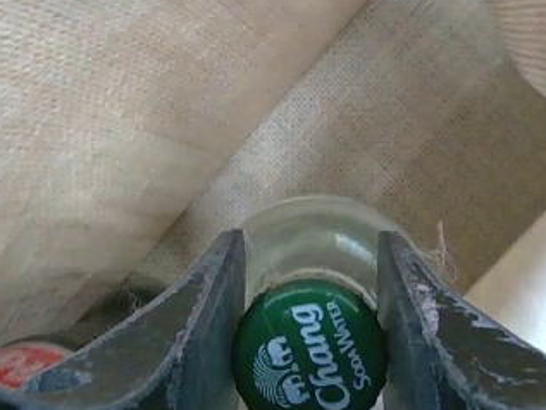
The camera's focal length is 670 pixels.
- I'm trying to tell which is farther from the camera, the point at x=154, y=217 or the point at x=109, y=364. Reply in plain English.
- The point at x=154, y=217 lies farther out.
- Say whether the point at x=276, y=188 is located less than 20 centimetres from the camera that shot this. Yes or no?
- No
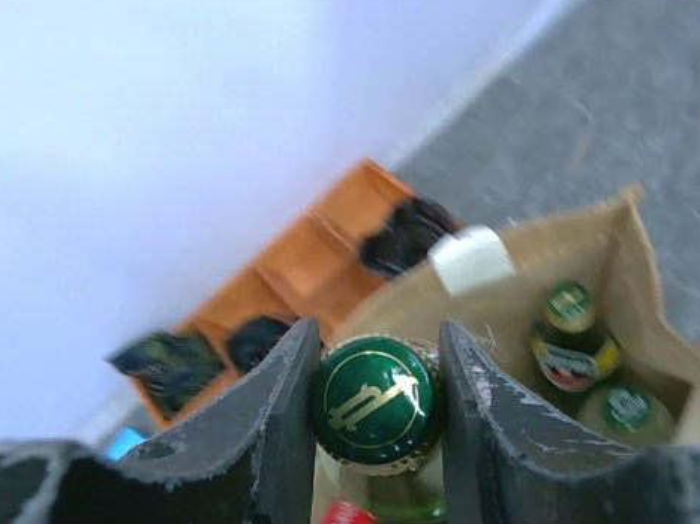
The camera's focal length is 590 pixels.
- I'm trying to tell which is farther from the camera, the point at x=441, y=101 or the point at x=101, y=169. Reply in plain English.
- The point at x=441, y=101 lies farther out.
- Say whether the point at x=237, y=205 is located less than 130 centimetres from the camera that shot this. Yes or no?
- Yes
